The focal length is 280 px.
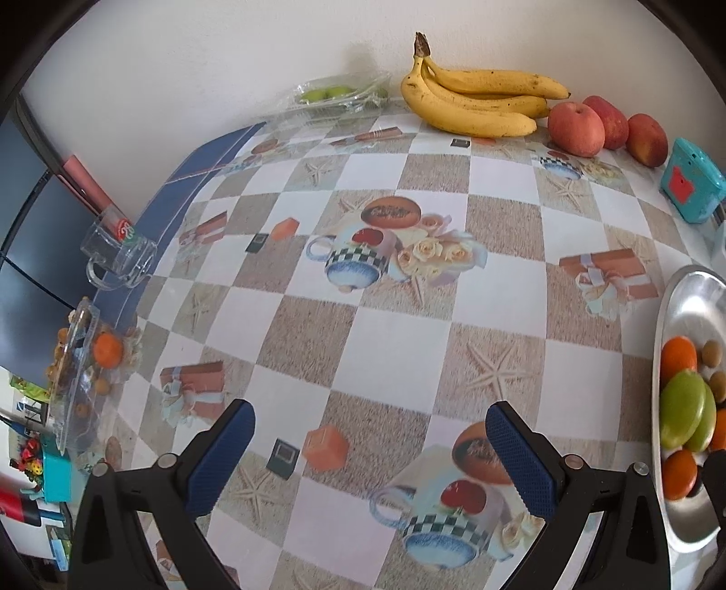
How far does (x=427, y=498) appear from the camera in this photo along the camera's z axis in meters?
0.134

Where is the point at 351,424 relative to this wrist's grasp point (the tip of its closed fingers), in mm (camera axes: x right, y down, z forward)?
(-10, 30, 34)

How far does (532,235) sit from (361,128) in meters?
0.272

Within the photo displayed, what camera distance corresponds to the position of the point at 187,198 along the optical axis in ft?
1.218

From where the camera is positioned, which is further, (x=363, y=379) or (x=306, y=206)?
(x=306, y=206)

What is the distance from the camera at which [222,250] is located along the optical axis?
0.270 metres

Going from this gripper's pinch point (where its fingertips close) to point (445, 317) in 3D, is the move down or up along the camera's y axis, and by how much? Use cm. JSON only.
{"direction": "up", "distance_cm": 3.7}

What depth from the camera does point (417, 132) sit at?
0.281m

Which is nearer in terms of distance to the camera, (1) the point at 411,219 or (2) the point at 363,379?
(2) the point at 363,379

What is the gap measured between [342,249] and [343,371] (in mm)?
101

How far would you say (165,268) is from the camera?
29.5 centimetres

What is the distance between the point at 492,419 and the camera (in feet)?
0.335

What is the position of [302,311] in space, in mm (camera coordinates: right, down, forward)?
(-50, -6, 209)

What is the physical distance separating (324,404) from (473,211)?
0.191m

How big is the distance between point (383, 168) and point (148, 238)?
41.4cm

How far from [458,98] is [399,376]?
0.334 meters

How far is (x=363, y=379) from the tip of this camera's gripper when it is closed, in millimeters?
45

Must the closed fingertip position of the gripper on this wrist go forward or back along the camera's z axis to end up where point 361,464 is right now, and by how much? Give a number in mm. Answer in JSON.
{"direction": "forward", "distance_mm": 22}

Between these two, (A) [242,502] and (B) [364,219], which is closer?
(A) [242,502]

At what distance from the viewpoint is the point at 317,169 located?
0.283 meters

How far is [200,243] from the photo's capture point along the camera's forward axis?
11.39 inches

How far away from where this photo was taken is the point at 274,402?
0.183 meters

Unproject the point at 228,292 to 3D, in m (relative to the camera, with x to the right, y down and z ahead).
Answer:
(-0.133, -0.026, 0.240)

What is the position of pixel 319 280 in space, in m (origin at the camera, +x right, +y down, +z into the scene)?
(-0.038, -0.031, 0.218)

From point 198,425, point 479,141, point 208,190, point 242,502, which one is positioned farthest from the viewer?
point 208,190

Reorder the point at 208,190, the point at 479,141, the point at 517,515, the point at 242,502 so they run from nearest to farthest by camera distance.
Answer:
the point at 517,515
the point at 242,502
the point at 479,141
the point at 208,190

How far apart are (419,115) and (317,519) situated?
402 mm
